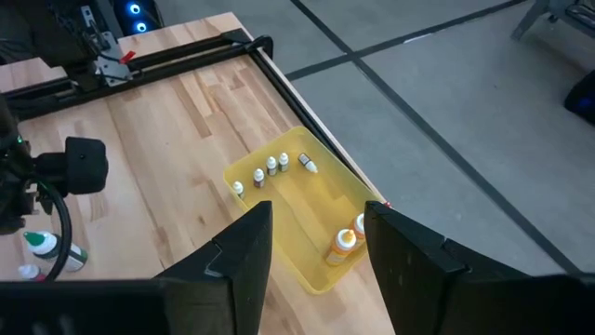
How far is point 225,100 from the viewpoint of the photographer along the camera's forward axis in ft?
2.25

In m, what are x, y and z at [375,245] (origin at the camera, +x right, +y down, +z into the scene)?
(0.027, 0.027, 0.103)

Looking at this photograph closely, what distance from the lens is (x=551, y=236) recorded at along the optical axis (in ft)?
5.13

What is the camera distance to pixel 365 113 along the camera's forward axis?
1.91 m

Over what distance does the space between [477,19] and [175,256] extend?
126.11 inches

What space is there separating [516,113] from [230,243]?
2.53 meters

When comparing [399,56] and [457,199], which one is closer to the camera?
[457,199]

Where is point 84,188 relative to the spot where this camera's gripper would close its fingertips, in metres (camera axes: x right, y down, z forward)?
(-0.248, 0.008, 0.229)

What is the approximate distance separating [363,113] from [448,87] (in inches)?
28.92

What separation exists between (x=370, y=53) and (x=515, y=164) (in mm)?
1215

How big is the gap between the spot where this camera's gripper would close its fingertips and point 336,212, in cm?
46.1

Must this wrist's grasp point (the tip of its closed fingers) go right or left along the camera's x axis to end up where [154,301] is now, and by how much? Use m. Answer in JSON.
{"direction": "left", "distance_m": 0.027}

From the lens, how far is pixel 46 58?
0.53 metres

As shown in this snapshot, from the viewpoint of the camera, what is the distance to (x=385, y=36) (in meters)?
2.40

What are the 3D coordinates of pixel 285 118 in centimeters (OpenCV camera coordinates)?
(-2.0, -10.2, 67.3)

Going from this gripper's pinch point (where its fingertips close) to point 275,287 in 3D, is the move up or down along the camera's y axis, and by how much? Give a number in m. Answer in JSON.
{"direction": "down", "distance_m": 0.176}

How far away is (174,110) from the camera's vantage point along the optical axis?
655 millimetres

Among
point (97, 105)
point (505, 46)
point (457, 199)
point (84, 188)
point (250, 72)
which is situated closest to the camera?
point (84, 188)

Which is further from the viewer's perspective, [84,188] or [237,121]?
[237,121]

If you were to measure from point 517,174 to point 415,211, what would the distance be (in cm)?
74.6

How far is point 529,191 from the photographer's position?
5.615 ft

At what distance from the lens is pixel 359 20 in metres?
2.48

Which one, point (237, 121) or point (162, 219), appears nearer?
point (162, 219)

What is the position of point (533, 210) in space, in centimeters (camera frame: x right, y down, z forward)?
(130.3, 25.2, 163.8)

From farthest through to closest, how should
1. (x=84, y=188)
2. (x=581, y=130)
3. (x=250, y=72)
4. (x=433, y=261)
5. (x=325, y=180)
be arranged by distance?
1. (x=581, y=130)
2. (x=250, y=72)
3. (x=325, y=180)
4. (x=84, y=188)
5. (x=433, y=261)

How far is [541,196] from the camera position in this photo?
169.6 cm

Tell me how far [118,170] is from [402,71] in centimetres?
207.8
